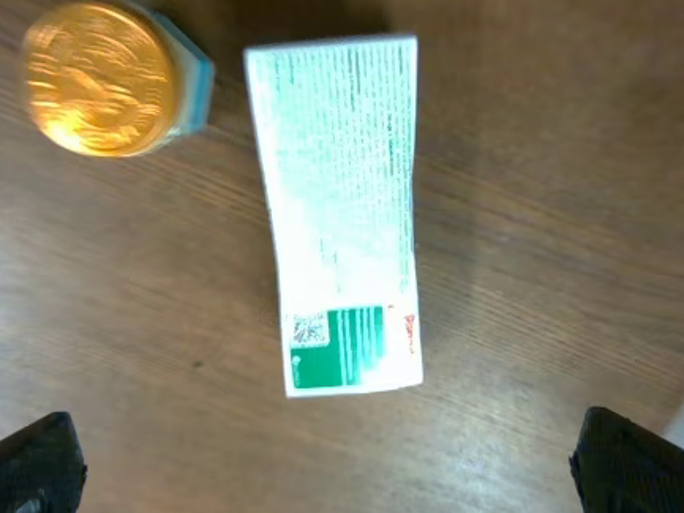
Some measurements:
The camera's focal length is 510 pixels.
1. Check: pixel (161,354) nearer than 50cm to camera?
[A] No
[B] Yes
[B] Yes
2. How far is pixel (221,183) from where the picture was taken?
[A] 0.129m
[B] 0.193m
[B] 0.193m
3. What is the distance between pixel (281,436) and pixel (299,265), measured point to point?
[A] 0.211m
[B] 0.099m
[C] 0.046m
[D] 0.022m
[B] 0.099m
